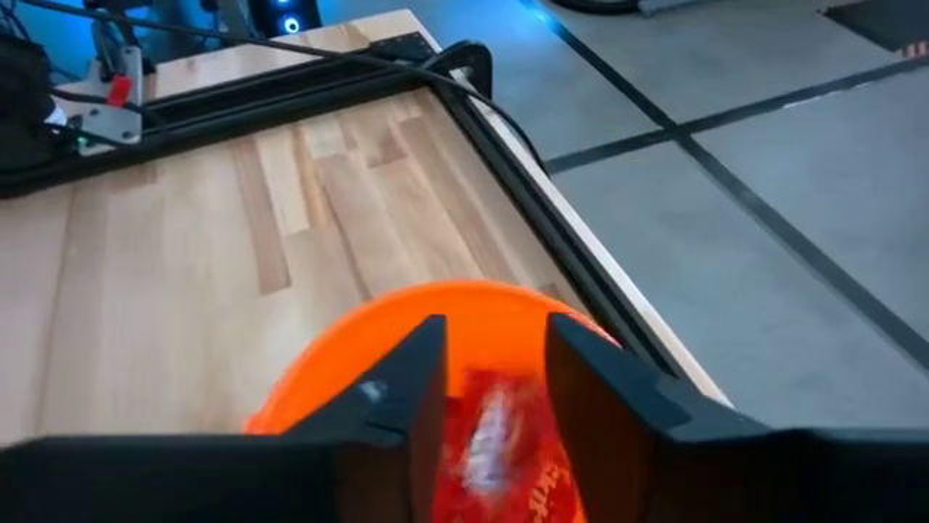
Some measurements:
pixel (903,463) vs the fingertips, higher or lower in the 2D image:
lower
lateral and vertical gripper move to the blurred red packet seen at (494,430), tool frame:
right: 3 mm and down: 88 mm
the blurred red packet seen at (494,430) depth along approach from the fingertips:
73 mm
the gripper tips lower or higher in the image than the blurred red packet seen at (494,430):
higher
